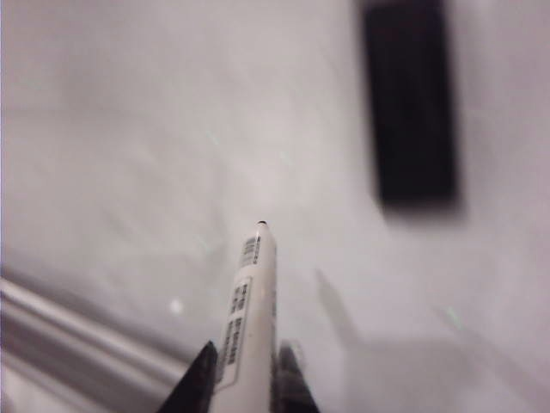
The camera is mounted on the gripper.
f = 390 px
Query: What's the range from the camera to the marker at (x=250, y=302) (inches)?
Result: 4.3in
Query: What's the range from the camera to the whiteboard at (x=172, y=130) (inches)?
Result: 13.2in
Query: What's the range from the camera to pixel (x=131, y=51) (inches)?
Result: 13.2in
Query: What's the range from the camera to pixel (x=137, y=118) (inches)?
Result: 13.7in
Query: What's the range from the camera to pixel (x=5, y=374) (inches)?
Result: 15.2in
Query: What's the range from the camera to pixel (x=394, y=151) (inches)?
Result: 10.3in
